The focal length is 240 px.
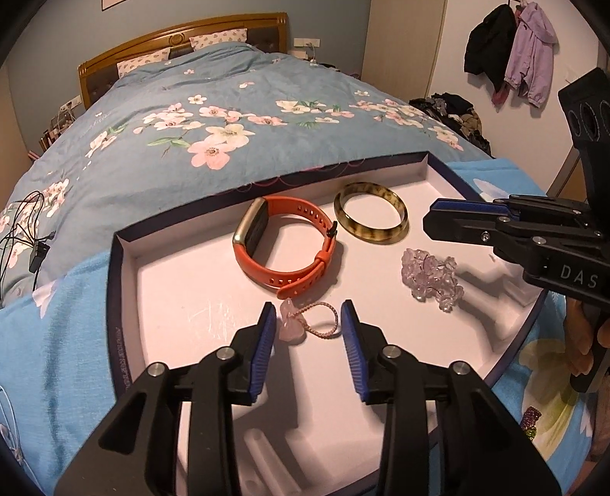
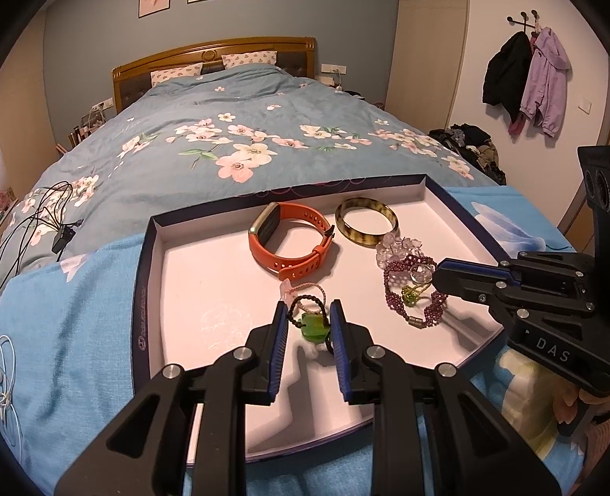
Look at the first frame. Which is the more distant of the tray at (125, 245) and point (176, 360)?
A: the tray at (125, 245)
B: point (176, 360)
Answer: A
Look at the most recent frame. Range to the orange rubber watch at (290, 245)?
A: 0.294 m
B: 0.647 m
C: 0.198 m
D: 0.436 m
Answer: C
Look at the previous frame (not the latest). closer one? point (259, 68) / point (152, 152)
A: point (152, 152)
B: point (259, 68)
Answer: A
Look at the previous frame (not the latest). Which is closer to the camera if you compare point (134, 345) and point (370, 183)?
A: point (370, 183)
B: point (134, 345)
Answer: B
